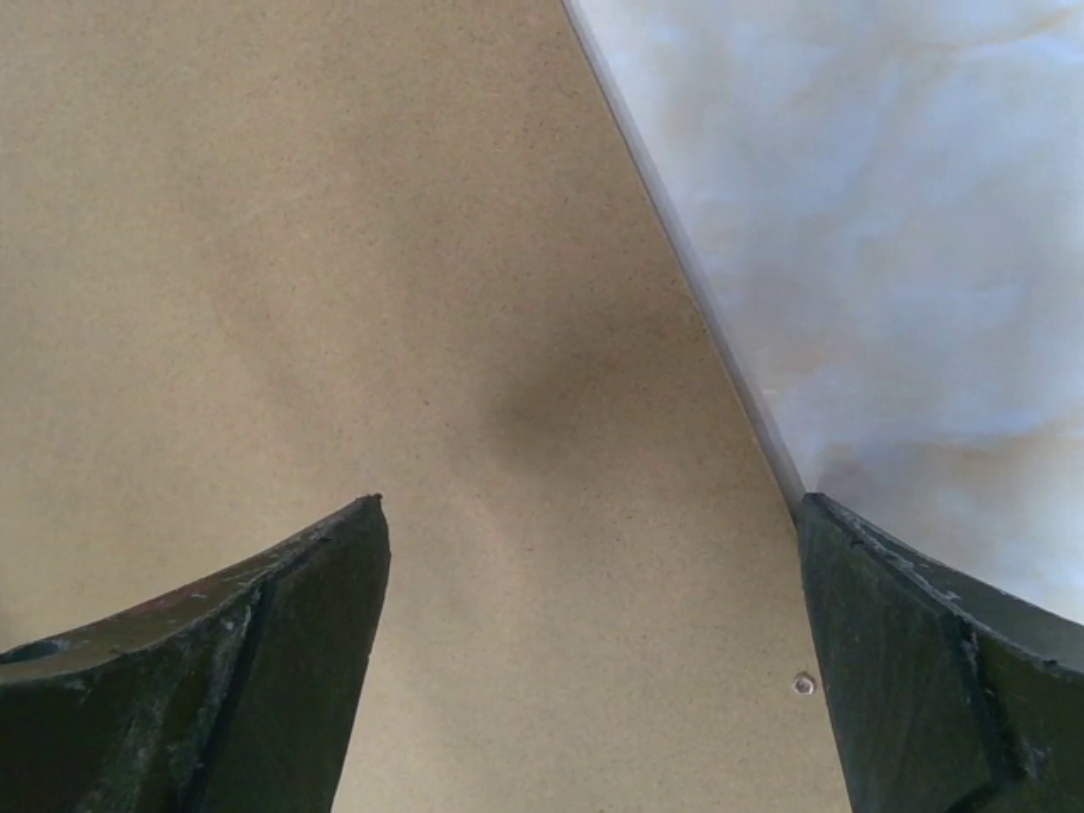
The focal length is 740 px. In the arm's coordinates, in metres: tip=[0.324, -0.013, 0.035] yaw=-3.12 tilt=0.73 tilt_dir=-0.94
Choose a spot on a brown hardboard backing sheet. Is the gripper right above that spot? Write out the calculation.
Brown hardboard backing sheet: pixel (288, 280)
Going straight down, the gripper lands at: (638, 474)
Gap right in the picture ≈ -0.106 m
Gap up in the picture ≈ 0.039 m
Picture right, in the arm's axes = (cos(yaw), sin(yaw)) = (cos(-3.12), sin(-3.12)) = (-1.000, -0.022)
Picture up, in the arm's axes = (-sin(yaw), cos(yaw)) = (0.022, -1.000)
Move = gap right · picture right + gap up · picture up = -0.106 · (-1.000, -0.022) + 0.039 · (0.022, -1.000) = (0.107, -0.037) m
New position = tip + move = (0.324, -0.013) + (0.107, -0.037) = (0.431, -0.050) m
Length of the move = √(0.107² + (-0.037)²) = 0.113 m
Lined up (within 0.02 m)? 0.113 ≥ 0.02, so no
